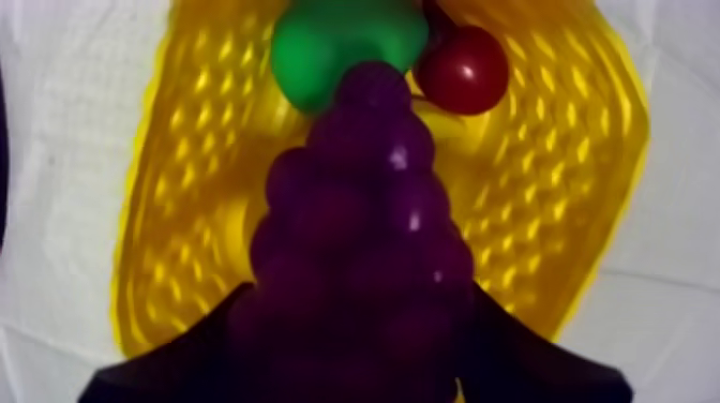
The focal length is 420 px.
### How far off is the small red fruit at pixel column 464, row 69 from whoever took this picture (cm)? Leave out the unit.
18.3

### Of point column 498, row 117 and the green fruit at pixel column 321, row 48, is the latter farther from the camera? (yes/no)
no

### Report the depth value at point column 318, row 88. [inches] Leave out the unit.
6.6

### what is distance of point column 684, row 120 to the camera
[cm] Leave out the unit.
24.9

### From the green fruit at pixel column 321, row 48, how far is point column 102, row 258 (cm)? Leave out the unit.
20.0

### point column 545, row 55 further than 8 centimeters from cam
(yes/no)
yes

